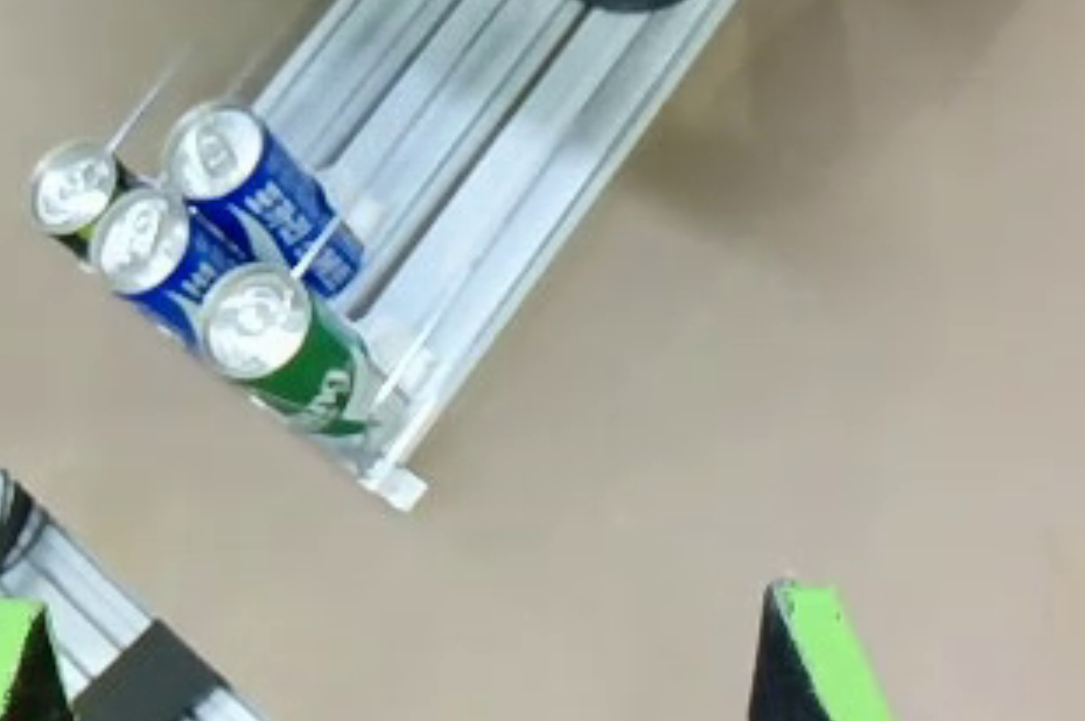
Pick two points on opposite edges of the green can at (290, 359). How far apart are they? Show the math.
True size ≈ 4.8 cm
Opposite edges: (259, 396), (333, 312)
Size in the image = √((333 − 259)² + (396 − 312)²) = 112 px
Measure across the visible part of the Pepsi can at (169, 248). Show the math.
True size ≈ 4.9 cm
Opposite edges: (133, 301), (195, 212)
Size in the image = √((195 − 133)² + (301 − 212)²) = 108 px
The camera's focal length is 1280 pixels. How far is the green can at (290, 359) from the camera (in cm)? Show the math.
Depth = focal length × true size ÷ size in the image = 1280 × 4.8 ÷ 112 = 54.9 cm
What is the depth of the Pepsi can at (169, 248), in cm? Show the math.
Depth = focal length × true size ÷ size in the image = 1280 × 4.9 ÷ 108 = 58.1 cm
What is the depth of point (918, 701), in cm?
51.5
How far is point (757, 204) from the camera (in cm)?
63.9
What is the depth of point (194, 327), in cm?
53.9
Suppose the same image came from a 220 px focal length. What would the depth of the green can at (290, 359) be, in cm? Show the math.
Depth = focal length × true size ÷ size in the image = 220 × 4.8 ÷ 112 = 9.4 cm
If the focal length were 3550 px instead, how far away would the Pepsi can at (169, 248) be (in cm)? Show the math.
Depth = focal length × true size ÷ size in the image = 3550 × 4.9 ÷ 108 = 161.1 cm
